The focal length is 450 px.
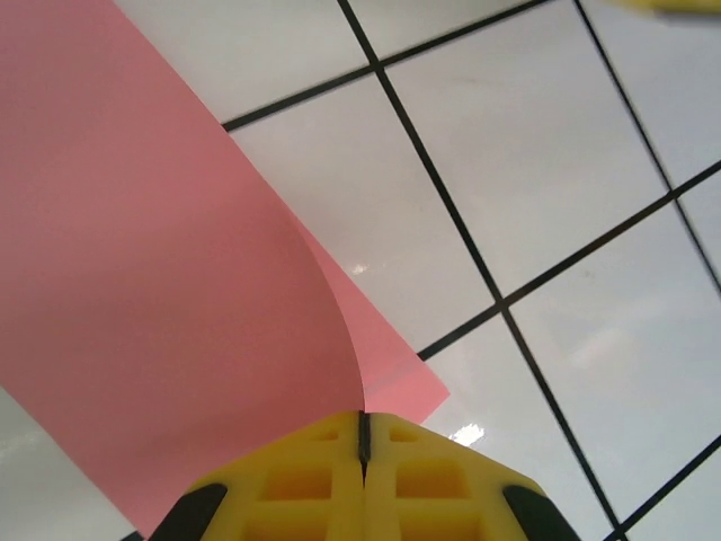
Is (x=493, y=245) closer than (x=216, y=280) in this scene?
No

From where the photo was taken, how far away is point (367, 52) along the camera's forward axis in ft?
0.54

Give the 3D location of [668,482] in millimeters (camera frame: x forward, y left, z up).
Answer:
(180, -127, -86)

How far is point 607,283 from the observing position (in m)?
0.18

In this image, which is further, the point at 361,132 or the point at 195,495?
the point at 361,132

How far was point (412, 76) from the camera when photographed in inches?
6.57

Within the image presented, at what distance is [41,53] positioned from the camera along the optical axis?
0.13 meters

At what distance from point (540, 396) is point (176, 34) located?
0.596 feet

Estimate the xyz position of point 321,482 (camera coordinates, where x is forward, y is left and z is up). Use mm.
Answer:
(70, 6, -33)

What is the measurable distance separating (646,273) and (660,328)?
0.079 feet

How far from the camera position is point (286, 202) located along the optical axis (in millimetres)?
150

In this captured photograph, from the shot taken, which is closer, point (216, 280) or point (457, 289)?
point (216, 280)

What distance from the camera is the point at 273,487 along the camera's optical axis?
2.69 inches

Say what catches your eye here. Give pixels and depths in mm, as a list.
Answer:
- sheet (169, 282): 138 mm

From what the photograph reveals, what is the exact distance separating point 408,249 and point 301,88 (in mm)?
68

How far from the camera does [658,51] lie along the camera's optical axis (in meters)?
0.20

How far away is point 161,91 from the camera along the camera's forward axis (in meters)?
0.14

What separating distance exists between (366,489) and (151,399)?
0.317 feet
